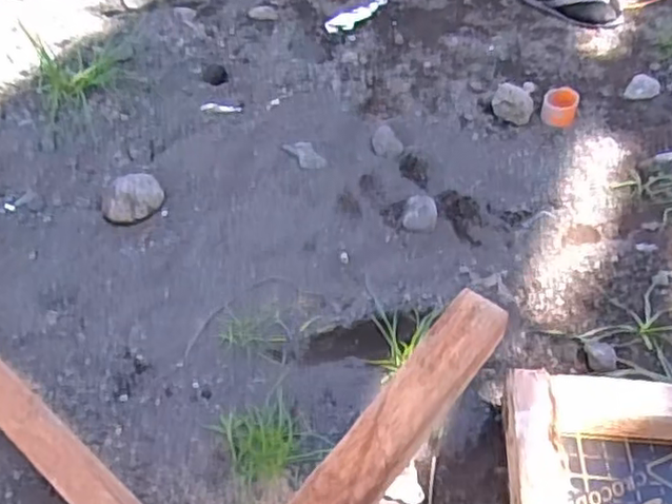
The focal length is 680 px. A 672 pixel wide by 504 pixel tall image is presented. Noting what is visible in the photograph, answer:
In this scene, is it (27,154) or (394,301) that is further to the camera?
(27,154)

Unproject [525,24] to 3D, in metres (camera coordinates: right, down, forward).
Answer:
(0.417, -0.500, 1.501)

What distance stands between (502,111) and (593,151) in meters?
0.178

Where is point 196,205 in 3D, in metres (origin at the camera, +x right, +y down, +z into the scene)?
(-0.218, -0.073, 1.064)

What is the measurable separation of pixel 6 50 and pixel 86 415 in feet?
2.655

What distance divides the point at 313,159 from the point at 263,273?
0.266m

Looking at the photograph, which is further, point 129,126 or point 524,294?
point 129,126

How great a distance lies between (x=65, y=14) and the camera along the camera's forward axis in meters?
1.385

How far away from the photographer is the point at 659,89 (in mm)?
1311

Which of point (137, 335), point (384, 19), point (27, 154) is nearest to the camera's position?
point (137, 335)

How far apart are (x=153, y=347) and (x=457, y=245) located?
1.550ft

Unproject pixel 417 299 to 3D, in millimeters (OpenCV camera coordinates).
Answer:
(113, 67, 945)

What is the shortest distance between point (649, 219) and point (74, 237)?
2.967 ft

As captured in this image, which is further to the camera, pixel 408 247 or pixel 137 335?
pixel 408 247

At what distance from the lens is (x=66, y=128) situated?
1150 mm

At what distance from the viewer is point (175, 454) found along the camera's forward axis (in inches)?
31.06

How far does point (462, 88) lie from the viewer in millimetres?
1343

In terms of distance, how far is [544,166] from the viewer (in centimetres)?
120.4

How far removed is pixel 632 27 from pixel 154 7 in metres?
1.028

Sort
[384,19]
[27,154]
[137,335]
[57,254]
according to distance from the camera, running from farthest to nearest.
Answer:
1. [384,19]
2. [27,154]
3. [57,254]
4. [137,335]

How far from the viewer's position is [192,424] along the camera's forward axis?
812 millimetres

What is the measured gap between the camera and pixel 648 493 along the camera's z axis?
2.383 feet

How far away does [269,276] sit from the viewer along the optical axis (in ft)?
3.197
